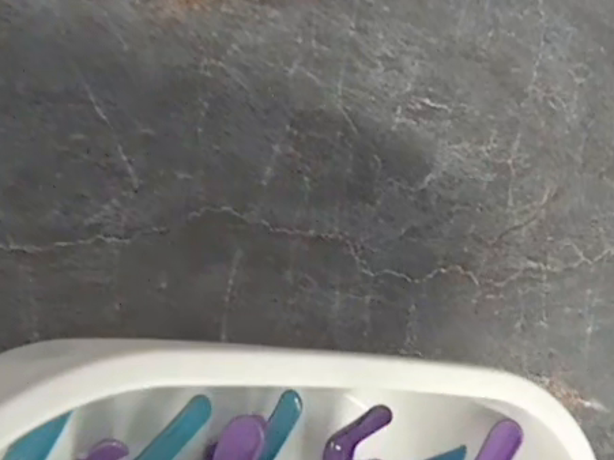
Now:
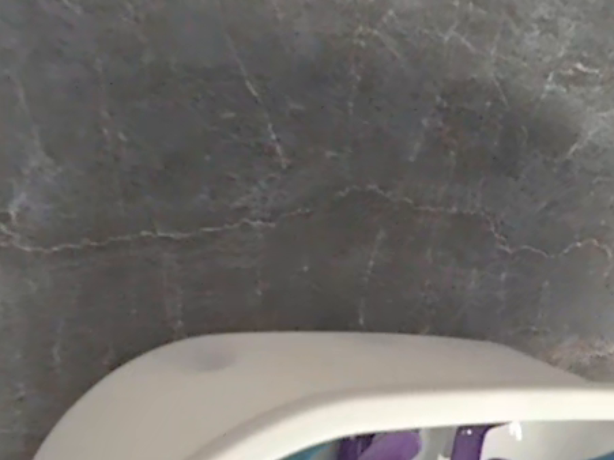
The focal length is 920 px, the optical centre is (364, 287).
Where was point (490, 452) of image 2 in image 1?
[356, 459]
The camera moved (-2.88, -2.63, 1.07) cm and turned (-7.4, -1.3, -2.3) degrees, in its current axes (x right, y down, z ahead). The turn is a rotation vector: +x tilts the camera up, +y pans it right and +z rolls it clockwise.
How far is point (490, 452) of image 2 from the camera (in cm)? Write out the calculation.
Same point in image 1: (356, 459)
Lens distortion: small, but non-square pixels can throw off triangulation
Depth by eye ≈ 22.6 cm
